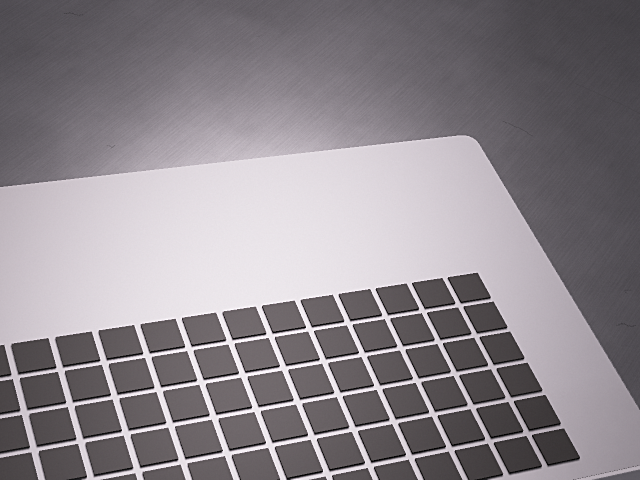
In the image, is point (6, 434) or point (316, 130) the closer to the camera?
point (6, 434)

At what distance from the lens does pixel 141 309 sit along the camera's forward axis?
0.62m

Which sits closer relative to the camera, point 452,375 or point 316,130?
point 452,375

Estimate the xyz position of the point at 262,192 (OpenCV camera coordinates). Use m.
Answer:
(-0.029, -0.024, 0.689)

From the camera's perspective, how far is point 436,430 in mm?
602

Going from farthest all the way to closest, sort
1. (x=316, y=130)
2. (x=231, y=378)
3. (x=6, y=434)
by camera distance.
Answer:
(x=316, y=130)
(x=231, y=378)
(x=6, y=434)

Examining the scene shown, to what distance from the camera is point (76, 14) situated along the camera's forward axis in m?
0.78

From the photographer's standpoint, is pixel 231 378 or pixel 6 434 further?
pixel 231 378

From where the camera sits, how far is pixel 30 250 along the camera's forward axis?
63.5 cm

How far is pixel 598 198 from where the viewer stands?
74.8cm

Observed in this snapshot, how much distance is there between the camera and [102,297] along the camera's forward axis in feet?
2.04

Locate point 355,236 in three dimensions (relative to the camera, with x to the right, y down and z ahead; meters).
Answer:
(0.017, -0.002, 0.678)

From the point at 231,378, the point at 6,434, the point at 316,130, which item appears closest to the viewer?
the point at 6,434

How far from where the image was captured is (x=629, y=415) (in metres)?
0.63

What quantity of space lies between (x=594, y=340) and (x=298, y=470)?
16.8cm

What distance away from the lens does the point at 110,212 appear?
66.1 centimetres

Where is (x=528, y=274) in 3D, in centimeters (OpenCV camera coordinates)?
(10.2, 1.7, 68.1)

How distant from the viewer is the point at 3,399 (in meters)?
0.57

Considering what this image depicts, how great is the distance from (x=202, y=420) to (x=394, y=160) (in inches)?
7.91

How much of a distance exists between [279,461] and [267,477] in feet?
0.04

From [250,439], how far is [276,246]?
0.379 ft

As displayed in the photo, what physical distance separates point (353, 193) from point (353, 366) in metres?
0.11

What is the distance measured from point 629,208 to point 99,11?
315mm
